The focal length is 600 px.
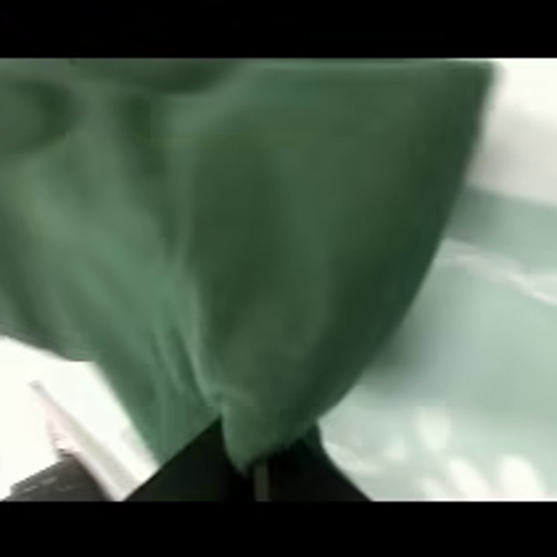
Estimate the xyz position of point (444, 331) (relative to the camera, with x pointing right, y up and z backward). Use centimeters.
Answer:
(4.6, -1.5, -17.1)

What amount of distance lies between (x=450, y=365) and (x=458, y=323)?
15mm

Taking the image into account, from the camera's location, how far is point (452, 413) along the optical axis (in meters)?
0.181

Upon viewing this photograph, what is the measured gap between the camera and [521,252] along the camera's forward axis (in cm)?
14.5

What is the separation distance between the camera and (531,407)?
0.519 ft

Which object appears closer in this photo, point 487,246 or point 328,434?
point 487,246

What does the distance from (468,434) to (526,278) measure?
5.6 centimetres

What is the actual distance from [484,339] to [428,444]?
0.049 metres

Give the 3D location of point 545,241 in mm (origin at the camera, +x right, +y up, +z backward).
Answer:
(59, 8, -139)

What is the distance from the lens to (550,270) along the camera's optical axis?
14.1cm

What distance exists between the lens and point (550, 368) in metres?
0.150

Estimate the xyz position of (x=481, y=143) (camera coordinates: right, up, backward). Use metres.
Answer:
(0.046, 0.030, -0.142)

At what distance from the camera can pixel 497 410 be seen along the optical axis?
0.549 ft

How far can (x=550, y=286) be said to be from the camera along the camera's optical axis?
0.468 ft

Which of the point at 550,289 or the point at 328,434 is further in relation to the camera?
the point at 328,434

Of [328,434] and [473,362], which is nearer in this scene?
[473,362]

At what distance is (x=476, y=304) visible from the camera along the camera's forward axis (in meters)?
0.160

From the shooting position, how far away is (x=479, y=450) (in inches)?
6.99

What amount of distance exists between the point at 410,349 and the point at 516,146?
70 millimetres

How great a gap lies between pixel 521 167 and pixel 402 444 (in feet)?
0.344
